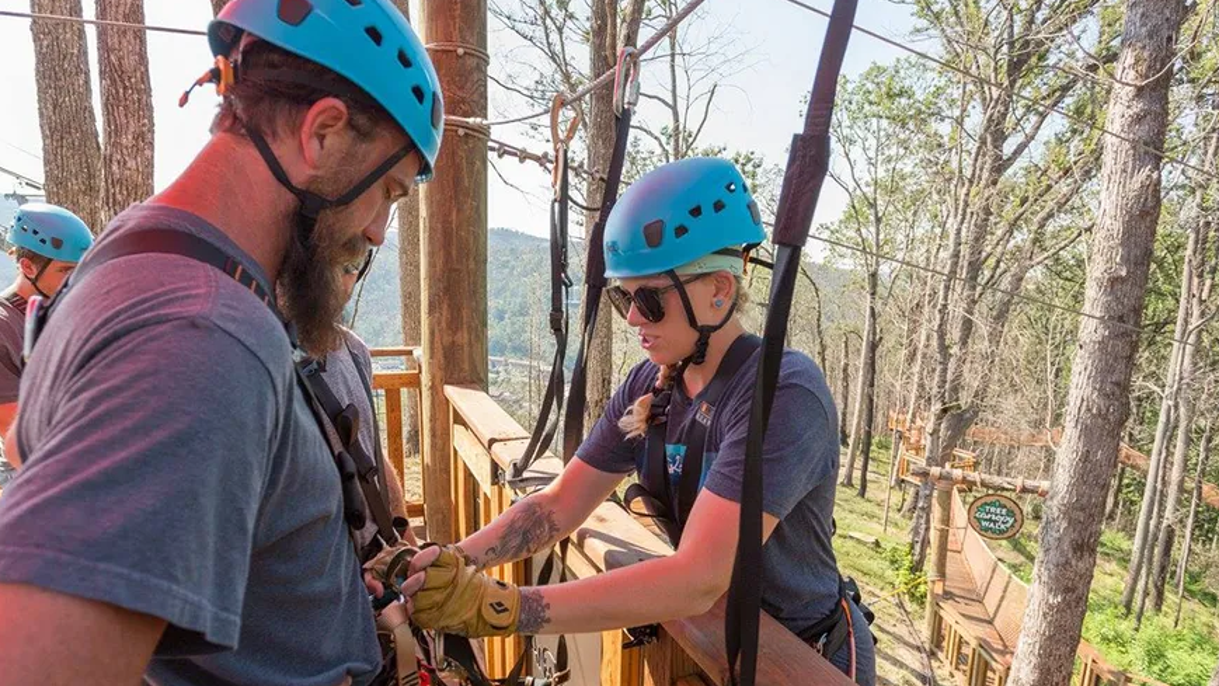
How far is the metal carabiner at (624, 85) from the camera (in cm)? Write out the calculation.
Edge pixels: (625, 47), (620, 114)
Real span ≈ 22.5 cm
Span in the image = √((625 - 620)² + (114 - 47)²) = 67 px
Focal length ≈ 680 px
Depth = focal length · real span / span in the image = 680 · 22.5 / 67 = 228.4 cm
